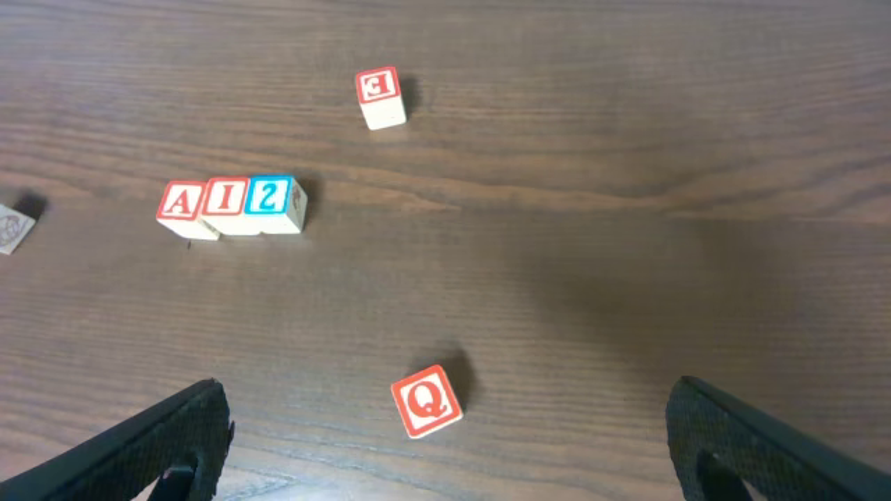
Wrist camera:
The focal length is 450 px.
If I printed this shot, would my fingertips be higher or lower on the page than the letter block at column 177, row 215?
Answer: lower
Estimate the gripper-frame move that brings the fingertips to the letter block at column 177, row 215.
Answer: left: 17.7 cm, then down: 3.3 cm, then forward: 20.9 cm
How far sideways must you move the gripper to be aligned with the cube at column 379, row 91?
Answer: left: 4.6 cm
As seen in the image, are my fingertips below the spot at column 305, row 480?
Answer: no
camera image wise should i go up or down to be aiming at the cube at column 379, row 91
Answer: up
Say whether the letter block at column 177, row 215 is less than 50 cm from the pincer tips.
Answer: yes
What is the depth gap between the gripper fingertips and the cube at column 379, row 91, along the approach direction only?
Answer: ~27.0 cm
